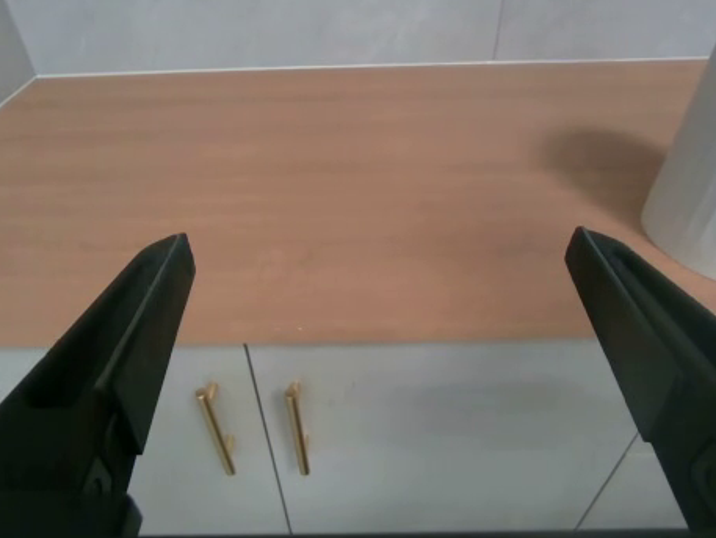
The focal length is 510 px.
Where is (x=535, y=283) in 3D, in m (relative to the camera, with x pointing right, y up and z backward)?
(0.153, -0.012, -0.445)

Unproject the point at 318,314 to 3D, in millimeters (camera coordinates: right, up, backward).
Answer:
(-33, -37, -417)

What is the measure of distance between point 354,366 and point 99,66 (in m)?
0.72

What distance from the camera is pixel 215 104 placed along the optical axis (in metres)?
0.74

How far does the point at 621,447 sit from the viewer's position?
58.0 cm

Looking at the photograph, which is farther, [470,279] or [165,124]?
[165,124]

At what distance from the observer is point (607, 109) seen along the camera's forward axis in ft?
2.37

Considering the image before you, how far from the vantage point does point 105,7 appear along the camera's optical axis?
0.77 meters

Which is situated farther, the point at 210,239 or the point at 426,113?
the point at 426,113

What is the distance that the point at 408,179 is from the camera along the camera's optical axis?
22.69 inches

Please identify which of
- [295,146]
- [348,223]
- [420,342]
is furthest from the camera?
[295,146]

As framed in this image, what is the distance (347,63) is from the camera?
0.86 metres

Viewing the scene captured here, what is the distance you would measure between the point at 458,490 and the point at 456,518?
4.21 inches

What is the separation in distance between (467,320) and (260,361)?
171mm

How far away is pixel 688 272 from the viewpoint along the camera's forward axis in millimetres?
455

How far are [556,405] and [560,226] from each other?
0.17 metres

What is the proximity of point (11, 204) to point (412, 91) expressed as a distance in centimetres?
55.3

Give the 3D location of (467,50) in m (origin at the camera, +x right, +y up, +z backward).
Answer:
(0.181, 0.362, -0.850)

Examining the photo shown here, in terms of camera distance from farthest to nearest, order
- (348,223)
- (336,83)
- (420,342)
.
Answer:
(336,83) → (348,223) → (420,342)

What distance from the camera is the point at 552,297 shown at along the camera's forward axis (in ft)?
1.42

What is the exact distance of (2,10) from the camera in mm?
758

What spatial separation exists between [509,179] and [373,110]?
0.786 ft

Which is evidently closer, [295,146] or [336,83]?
[295,146]
